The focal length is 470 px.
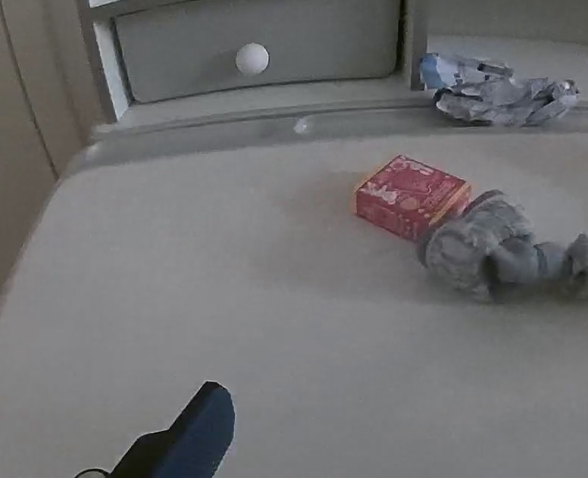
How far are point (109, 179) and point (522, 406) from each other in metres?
0.288

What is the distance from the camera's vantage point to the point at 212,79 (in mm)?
365

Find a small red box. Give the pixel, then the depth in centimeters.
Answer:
(412, 195), 22.9 centimeters

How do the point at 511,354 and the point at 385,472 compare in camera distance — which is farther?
the point at 511,354

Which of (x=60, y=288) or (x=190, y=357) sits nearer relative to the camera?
(x=190, y=357)

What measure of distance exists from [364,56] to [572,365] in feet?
0.916

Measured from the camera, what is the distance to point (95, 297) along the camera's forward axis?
0.759 ft

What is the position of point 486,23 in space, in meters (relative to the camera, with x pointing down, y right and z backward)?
(-0.240, 0.196, -0.438)

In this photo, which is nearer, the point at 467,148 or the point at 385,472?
the point at 385,472

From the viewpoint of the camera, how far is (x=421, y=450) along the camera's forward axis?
0.507 feet

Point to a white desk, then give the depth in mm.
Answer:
(331, 409), 173 mm

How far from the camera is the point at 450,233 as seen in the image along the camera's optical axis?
0.601 ft

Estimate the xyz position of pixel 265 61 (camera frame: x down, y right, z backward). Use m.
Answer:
(-0.135, -0.027, -0.342)

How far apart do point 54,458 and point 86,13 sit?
0.299 meters

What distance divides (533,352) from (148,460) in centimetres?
16.2

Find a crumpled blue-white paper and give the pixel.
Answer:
(501, 92)

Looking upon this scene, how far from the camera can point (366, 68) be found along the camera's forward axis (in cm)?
35.8

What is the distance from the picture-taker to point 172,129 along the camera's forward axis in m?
0.346

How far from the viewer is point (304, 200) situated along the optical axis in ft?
0.872

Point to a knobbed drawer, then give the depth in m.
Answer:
(255, 45), 0.337 m

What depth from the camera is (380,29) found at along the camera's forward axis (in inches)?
13.02
